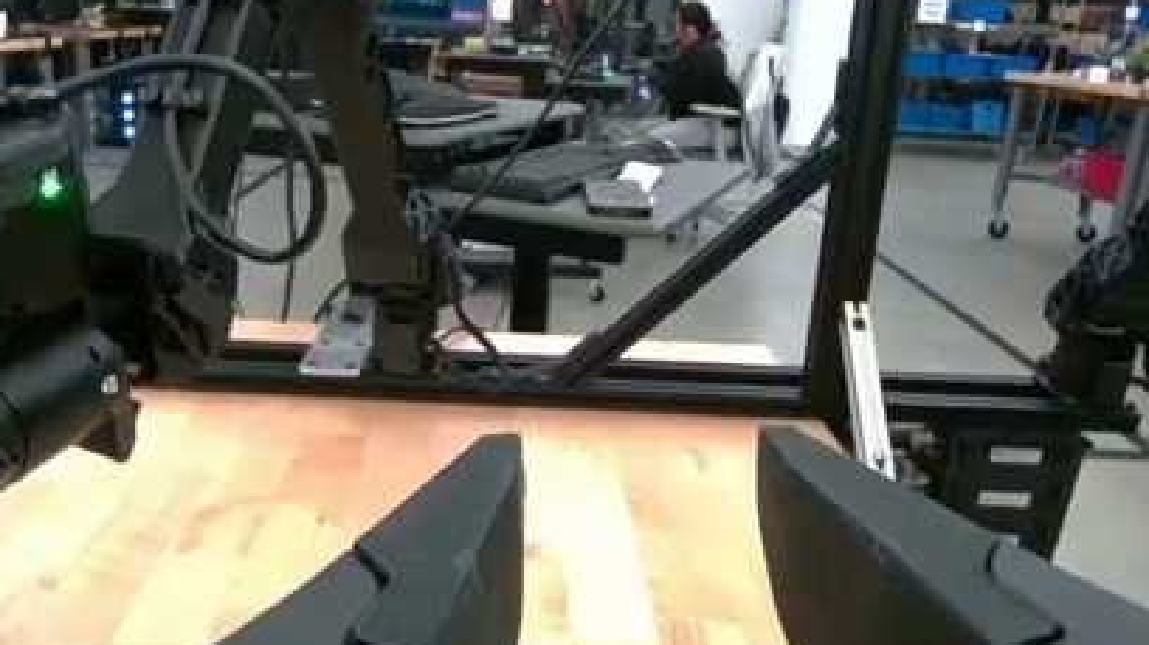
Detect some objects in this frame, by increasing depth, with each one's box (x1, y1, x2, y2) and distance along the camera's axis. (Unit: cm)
1. black keyboard: [445, 144, 653, 203], 131.0 cm
2. gray desk: [428, 161, 746, 332], 137.0 cm
3. gray desk: [253, 99, 583, 152], 146.5 cm
4. blue storage bin: [943, 54, 994, 79], 555.1 cm
5. blue storage bin: [969, 101, 1005, 135], 560.2 cm

